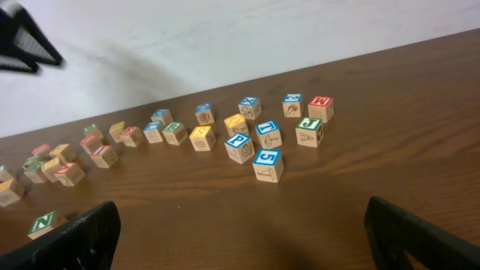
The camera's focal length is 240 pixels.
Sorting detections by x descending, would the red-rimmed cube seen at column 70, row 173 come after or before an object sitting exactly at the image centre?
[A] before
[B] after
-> [B] after
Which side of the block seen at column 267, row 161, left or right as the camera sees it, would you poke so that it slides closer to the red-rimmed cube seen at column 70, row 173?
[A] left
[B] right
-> [B] right
